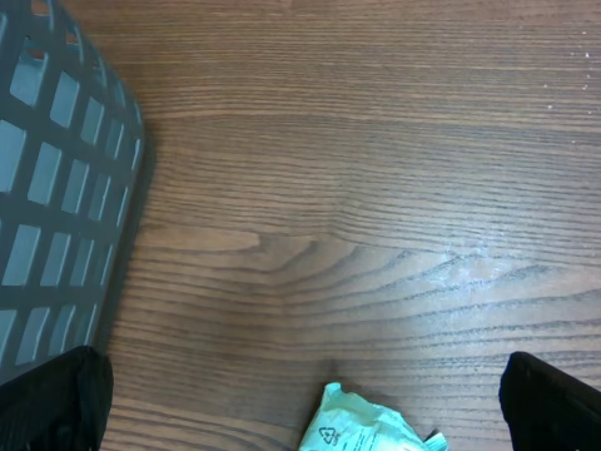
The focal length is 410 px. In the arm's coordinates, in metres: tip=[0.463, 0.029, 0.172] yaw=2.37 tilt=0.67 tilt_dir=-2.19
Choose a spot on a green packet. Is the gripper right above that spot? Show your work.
Green packet: pixel (356, 425)
Spot straight below the gripper: (332, 331)
Gap right in the picture ≈ 0.014 m
Gap up in the picture ≈ -0.050 m
Picture right, in the arm's axes = (cos(yaw), sin(yaw)) = (cos(2.37), sin(2.37)) = (-0.717, 0.697)
Picture up, in the arm's axes = (-sin(yaw), cos(yaw)) = (-0.697, -0.717)
Move = gap right · picture right + gap up · picture up = 0.014 · (-0.717, 0.697) + (-0.050) · (-0.697, -0.717) = (0.025, 0.046) m
Goal = tip + move = (0.463, 0.029) + (0.025, 0.046) = (0.488, 0.075) m
Distance to move = √(0.025² + 0.046²) = 0.052 m
Lined up (within 0.02 m)? 0.052 ≥ 0.02, so no
